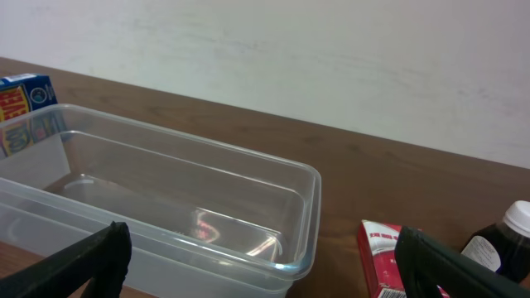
What is the Euclidean distance from the gripper fingertips to the container at pixel (216, 202)? Give it in centimeters. Digits only.
25.7
